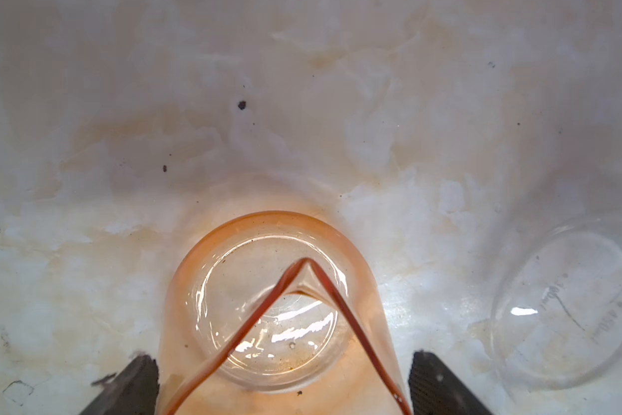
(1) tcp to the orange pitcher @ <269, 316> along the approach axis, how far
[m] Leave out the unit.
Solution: 0.067
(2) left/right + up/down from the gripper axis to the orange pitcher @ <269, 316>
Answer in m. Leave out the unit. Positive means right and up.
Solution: (-0.004, -0.048)
